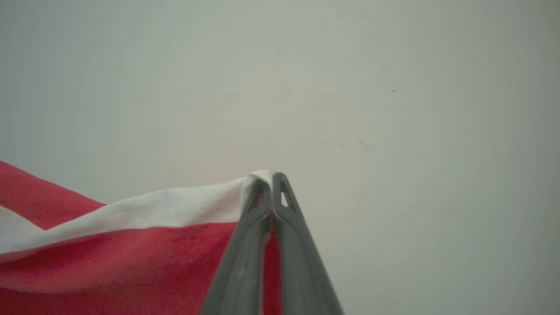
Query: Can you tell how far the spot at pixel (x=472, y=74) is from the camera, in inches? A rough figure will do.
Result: about 14 in
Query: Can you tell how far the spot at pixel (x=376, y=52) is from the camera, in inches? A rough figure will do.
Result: about 17 in
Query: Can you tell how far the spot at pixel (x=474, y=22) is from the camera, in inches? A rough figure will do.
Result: about 14 in
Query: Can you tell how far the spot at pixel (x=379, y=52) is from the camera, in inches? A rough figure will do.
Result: about 17 in
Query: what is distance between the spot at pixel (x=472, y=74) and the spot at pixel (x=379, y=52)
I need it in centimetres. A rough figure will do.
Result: about 16 cm
